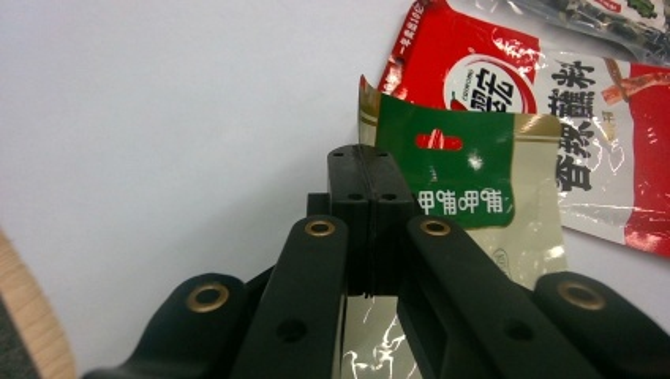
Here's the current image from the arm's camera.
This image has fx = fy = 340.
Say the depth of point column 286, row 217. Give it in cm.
17.7 centimeters from the camera.
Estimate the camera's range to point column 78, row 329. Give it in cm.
14.3 centimeters, roughly.
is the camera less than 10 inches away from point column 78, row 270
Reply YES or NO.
YES
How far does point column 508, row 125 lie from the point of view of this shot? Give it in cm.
About 11.3 centimeters from the camera.
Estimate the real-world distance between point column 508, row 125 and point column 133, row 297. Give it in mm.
Roughly 166 millimeters in a straight line.
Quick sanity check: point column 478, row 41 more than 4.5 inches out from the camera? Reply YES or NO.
YES
